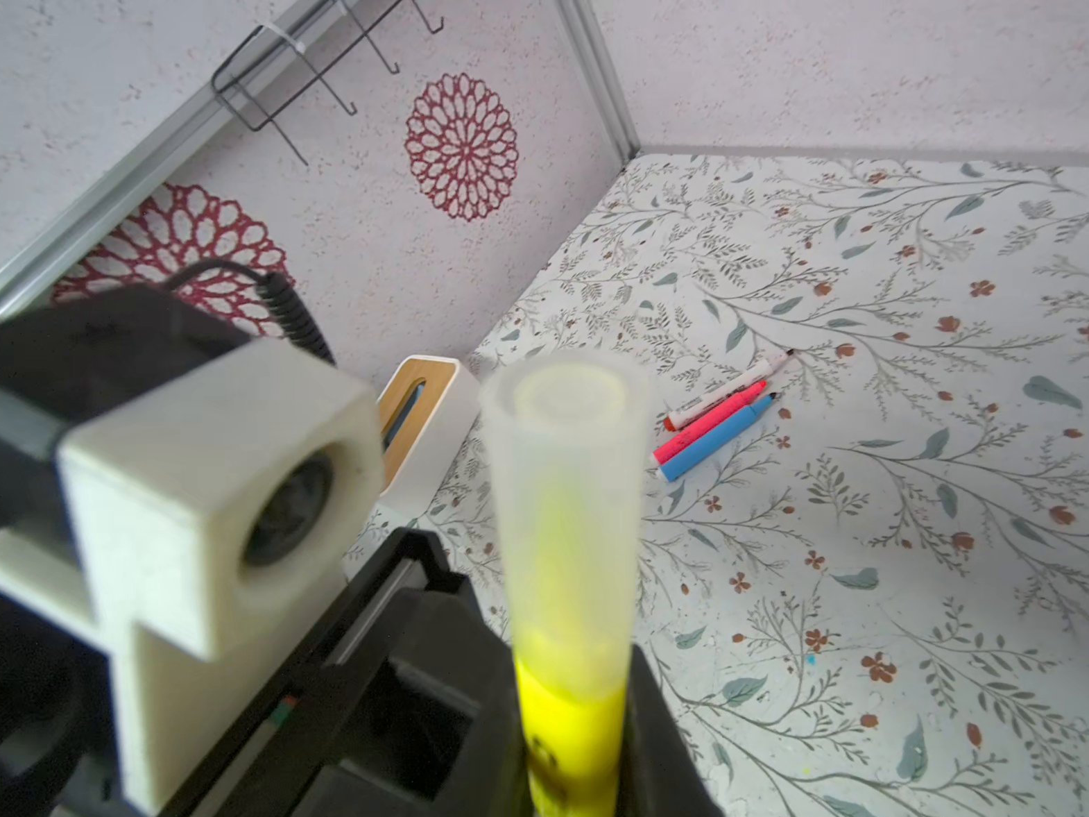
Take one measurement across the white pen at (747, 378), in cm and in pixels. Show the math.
Actual size: about 13.0 cm
Edge pixels: (665, 426), (793, 352)
Size in pixels = sqrt((793 - 665)^2 + (426 - 352)^2) = 148 px
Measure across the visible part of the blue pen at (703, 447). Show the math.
Actual size: about 11.9 cm
Edge pixels: (662, 477), (776, 396)
Size in pixels = sqrt((776 - 662)^2 + (477 - 396)^2) = 140 px
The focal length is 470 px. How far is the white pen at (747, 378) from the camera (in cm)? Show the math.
Distance = focal length * actual size / size in pixels = 470 * 13.0 / 148 = 41.3 cm
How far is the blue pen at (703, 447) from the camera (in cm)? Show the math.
Distance = focal length * actual size / size in pixels = 470 * 11.9 / 140 = 40.0 cm
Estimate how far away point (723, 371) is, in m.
0.45
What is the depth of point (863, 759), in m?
0.27
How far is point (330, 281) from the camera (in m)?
0.60
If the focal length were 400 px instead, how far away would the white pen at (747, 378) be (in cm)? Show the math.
Distance = focal length * actual size / size in pixels = 400 * 13.0 / 148 = 35.1 cm
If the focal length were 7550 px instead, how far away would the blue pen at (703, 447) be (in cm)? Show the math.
Distance = focal length * actual size / size in pixels = 7550 * 11.9 / 140 = 641.8 cm
